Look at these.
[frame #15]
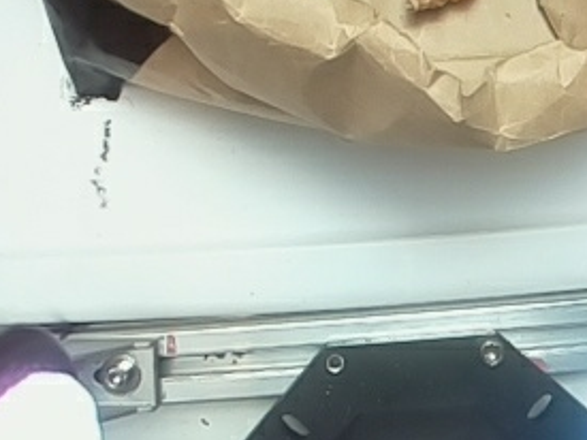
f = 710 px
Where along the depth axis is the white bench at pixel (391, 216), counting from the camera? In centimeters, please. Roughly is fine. 29
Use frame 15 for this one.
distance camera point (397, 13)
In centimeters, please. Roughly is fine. 28
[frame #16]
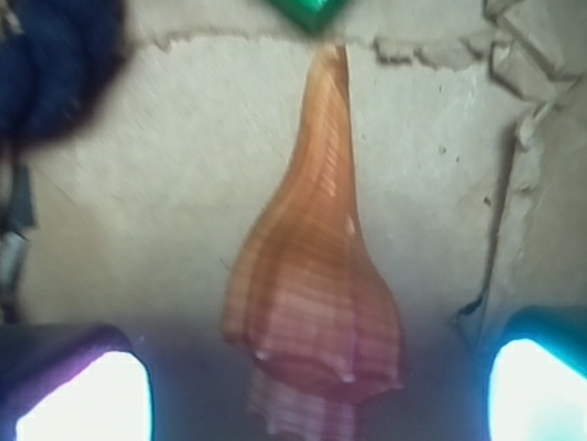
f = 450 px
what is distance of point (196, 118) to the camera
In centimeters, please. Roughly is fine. 9
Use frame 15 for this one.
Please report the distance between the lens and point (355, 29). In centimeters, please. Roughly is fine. 18
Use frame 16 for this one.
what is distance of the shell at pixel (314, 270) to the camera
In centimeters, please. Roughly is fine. 8
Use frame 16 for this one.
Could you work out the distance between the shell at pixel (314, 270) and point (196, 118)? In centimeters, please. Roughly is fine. 4
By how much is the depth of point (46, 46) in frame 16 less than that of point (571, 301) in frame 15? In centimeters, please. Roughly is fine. 20
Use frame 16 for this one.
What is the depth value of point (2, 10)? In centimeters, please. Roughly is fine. 9
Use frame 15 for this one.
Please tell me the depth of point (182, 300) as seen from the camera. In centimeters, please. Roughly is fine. 30
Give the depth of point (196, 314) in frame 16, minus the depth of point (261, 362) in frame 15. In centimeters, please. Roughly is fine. -20
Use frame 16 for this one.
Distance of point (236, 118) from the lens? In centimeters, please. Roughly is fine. 9
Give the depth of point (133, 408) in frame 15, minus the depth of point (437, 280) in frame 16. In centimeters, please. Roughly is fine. 20
